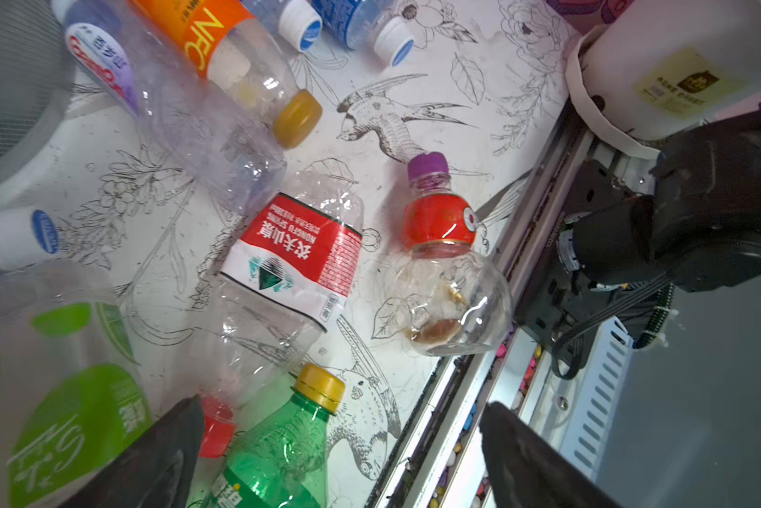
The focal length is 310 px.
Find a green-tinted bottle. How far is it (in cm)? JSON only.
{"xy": [271, 454], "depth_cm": 16.8}
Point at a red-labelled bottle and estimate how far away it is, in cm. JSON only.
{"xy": [299, 255], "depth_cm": 19.8}
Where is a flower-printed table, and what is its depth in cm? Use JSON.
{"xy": [442, 93], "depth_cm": 31.6}
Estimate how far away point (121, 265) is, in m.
0.210
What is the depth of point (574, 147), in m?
0.344
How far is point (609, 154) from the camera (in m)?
0.351
